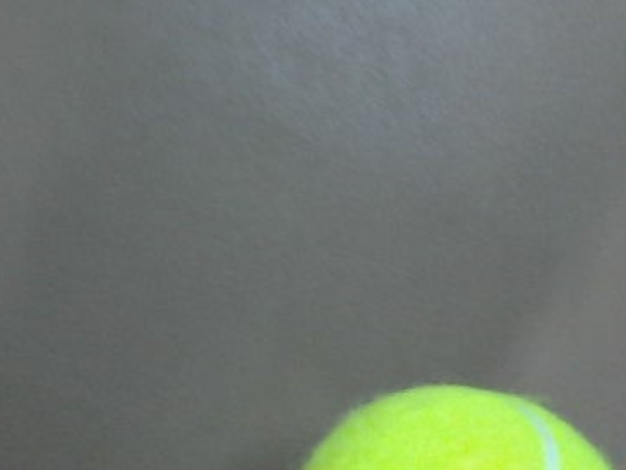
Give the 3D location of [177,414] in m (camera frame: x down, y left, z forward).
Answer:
(0.052, 0.039, 0.239)

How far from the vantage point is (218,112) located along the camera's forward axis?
24.8 cm

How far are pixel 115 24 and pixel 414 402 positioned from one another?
0.524 feet

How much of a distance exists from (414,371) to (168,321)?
2.97 inches

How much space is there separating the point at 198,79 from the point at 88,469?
4.65 inches

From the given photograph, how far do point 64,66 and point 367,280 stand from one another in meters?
0.113

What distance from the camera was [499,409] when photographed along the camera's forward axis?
14.3 centimetres

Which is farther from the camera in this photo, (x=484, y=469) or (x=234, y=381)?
(x=234, y=381)

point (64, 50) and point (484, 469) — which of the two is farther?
point (64, 50)

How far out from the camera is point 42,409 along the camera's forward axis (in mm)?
236

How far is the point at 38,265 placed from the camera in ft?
0.786

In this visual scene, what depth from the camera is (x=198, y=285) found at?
243mm

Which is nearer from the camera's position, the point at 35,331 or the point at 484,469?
the point at 484,469

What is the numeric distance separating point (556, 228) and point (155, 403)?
13.5 cm

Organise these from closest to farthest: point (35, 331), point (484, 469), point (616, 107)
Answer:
point (484, 469) → point (35, 331) → point (616, 107)

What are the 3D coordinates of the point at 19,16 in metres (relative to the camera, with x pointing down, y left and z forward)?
(-0.067, 0.089, 0.246)

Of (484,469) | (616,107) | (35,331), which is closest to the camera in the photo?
(484,469)

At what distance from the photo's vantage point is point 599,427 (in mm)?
248

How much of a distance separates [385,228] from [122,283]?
0.080m

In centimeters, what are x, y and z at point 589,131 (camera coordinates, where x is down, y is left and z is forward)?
(-3.5, -9.3, 25.8)

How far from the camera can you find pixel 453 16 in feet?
0.847

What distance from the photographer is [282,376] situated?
0.795 ft

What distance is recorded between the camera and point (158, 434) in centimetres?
23.8
